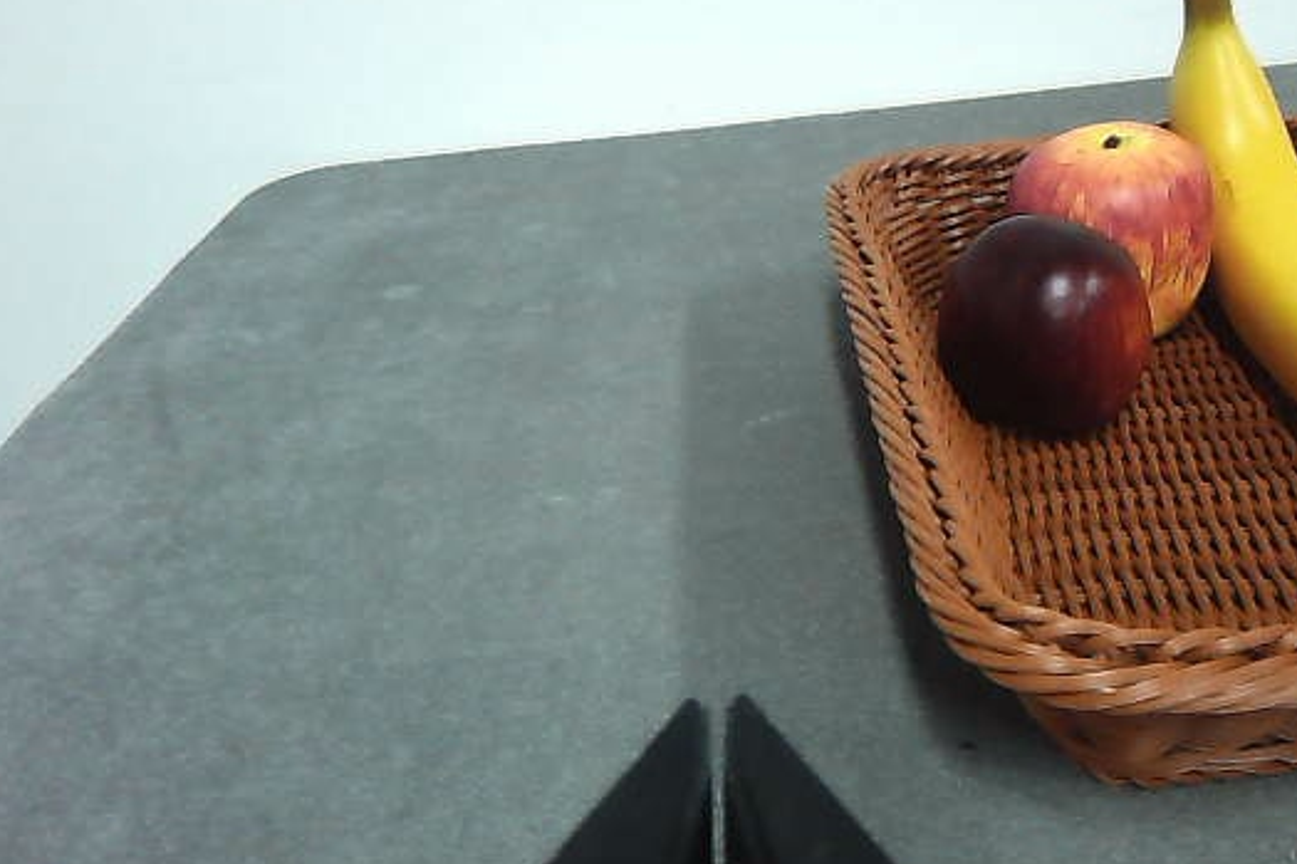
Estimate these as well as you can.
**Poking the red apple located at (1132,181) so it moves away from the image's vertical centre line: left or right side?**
Left

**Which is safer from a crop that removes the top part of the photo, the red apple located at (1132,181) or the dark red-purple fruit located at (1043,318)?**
The dark red-purple fruit

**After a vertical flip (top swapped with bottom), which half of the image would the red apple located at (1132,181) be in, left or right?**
Right

